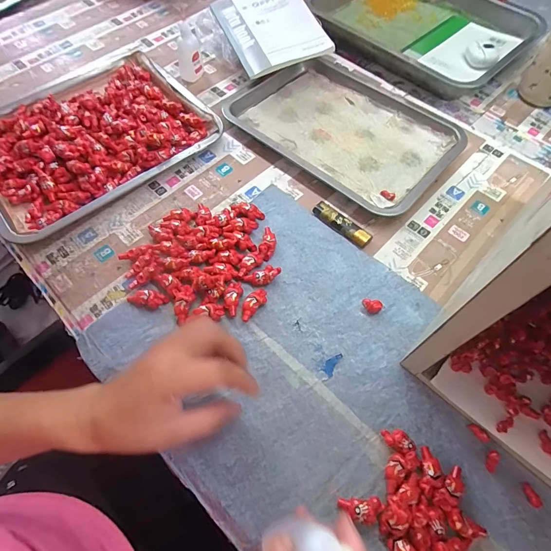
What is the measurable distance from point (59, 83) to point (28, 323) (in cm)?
42.1

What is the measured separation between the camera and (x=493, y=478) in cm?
31.1

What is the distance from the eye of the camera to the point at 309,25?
526 millimetres

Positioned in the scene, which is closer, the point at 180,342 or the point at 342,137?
the point at 180,342

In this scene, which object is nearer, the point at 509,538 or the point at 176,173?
the point at 509,538

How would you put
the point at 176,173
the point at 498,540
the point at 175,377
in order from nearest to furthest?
1. the point at 175,377
2. the point at 498,540
3. the point at 176,173

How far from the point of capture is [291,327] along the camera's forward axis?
37.8 centimetres

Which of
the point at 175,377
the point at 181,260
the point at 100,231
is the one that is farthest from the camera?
the point at 100,231

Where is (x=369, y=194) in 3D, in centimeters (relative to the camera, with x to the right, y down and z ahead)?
(12.4, -10.6, 46.6)

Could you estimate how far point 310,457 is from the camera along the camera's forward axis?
32.0 centimetres

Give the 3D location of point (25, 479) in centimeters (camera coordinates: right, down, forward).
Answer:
(-30.4, 24.7, 42.9)

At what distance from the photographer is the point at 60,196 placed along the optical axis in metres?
0.446

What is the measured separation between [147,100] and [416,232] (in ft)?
1.401

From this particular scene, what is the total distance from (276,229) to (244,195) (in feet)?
0.237

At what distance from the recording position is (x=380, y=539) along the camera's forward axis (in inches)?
11.41

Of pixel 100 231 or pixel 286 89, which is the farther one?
pixel 286 89

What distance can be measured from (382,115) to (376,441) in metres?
0.457

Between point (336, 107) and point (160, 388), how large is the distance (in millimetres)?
485

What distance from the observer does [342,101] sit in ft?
1.829

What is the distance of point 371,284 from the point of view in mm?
402

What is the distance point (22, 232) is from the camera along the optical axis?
1.381 ft

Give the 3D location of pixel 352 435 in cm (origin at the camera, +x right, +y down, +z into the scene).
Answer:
(7.1, 14.9, 32.8)

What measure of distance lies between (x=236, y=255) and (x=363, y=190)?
19.5 cm
